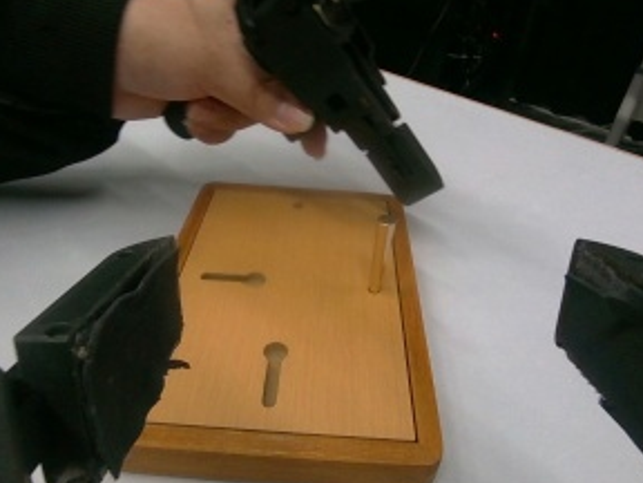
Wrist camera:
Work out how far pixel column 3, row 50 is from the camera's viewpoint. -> 227 mm
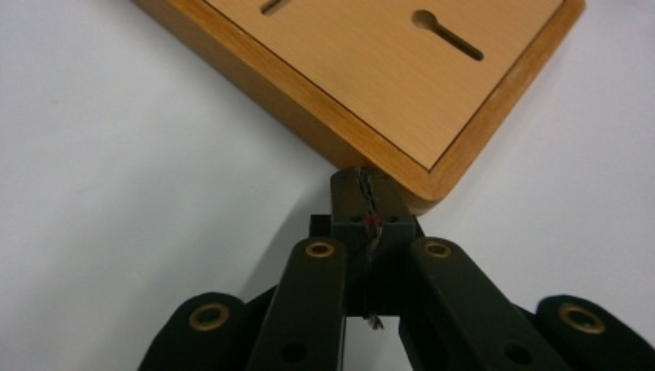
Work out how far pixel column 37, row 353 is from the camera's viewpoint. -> 92 mm
